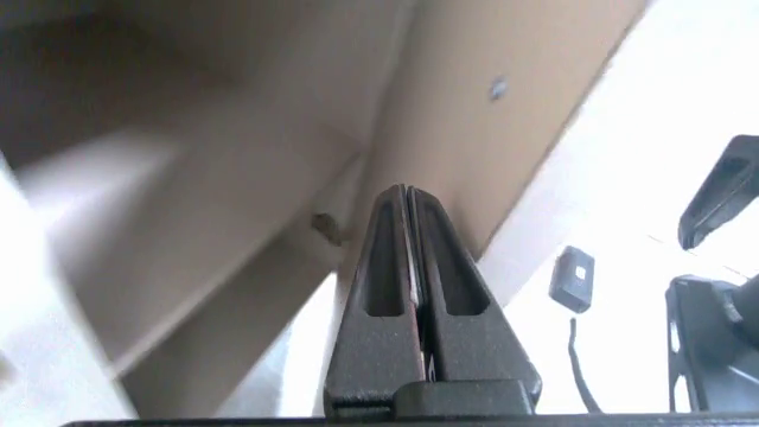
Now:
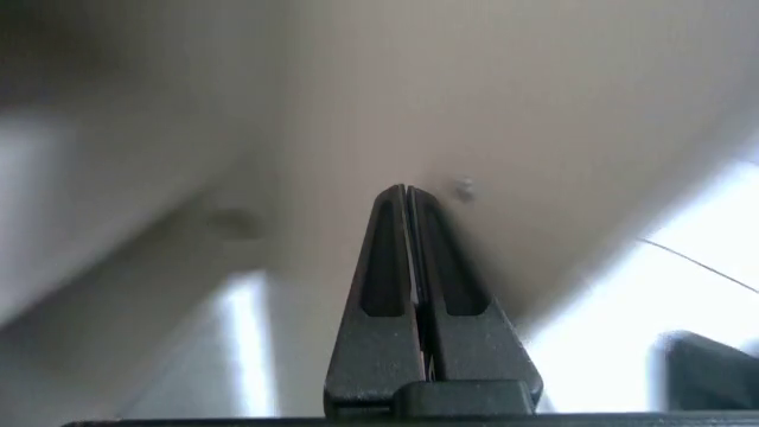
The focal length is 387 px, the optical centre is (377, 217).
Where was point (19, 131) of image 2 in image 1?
[153, 133]
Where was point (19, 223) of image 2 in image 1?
[175, 216]
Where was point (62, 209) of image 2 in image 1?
[207, 204]
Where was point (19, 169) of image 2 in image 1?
[163, 167]
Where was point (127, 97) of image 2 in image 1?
[234, 105]
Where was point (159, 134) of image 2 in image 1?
[270, 139]
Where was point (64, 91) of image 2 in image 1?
[180, 98]
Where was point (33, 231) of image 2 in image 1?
[188, 223]
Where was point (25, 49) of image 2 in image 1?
[140, 60]
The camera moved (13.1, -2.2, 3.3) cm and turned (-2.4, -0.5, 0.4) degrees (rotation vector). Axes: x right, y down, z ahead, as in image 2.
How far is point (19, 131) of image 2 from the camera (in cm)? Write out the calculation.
Match in image 1: (153, 133)
Lens distortion: small
With the camera's turn undone = (153, 133) rotated by (2.4, 0.5, -0.4) degrees = (155, 118)
Disparity in x = 155 − 19 = 136 px
Pixels from centre = 155 − 377 = -222 px
Depth = (focal length × move right − pixels from centre × move ahead) / disparity = (387 × 13.1 − (-222) × 3.3) / 136 = (5069.7 − (-732.6)) / 136 = 5802.3 / 136 = 42.7 cm
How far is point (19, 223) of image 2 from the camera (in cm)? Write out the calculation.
Match in image 1: (175, 216)
Lens distortion: small
With the camera's turn undone = (175, 216) rotated by (2.4, 0.5, -0.4) degrees = (179, 201)
Disparity in x = 179 − 19 = 160 px
Pixels from centre = 179 − 377 = -198 px
Depth = (focal length × move right − pixels from centre × move ahead) / disparity = (387 × 13.1 − (-198) × 3.3) / 160 = (5069.7 − (-653.4)) / 160 = 5723.1 / 160 = 35.8 cm
